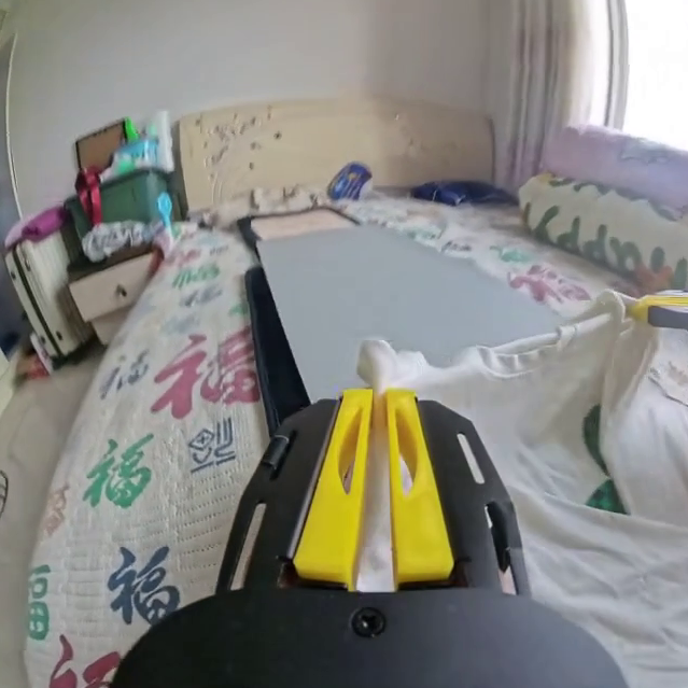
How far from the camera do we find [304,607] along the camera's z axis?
0.04 meters

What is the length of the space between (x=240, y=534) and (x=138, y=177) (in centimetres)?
196.8

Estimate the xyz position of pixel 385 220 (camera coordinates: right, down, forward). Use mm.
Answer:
(180, -569, 1324)

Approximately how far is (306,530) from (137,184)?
1.97 meters

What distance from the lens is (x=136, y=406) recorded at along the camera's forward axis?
44.2cm

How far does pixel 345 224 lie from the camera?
126.3 cm

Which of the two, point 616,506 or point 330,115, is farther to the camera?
point 330,115

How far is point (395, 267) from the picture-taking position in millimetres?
777

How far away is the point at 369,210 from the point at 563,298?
1162 mm

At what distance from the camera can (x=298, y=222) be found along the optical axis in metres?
1.37

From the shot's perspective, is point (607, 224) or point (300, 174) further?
point (300, 174)

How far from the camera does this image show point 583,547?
17.9 cm

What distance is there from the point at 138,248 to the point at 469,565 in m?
1.77

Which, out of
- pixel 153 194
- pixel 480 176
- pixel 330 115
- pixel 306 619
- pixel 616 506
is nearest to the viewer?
pixel 306 619

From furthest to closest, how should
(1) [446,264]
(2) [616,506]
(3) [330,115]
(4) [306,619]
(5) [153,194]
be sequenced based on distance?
(3) [330,115], (5) [153,194], (1) [446,264], (2) [616,506], (4) [306,619]

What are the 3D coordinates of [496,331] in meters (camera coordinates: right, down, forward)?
(0.269, -0.028, 0.494)

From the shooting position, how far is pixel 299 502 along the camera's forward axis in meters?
0.07

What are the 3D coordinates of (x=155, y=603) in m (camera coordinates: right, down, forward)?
(-0.196, 0.241, 0.192)

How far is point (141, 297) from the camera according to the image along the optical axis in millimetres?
863

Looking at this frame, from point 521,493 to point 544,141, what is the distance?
2155 millimetres

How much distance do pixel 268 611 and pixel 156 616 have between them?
0.30 meters

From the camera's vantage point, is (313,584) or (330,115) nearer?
(313,584)

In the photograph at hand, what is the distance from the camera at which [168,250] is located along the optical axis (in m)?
1.31
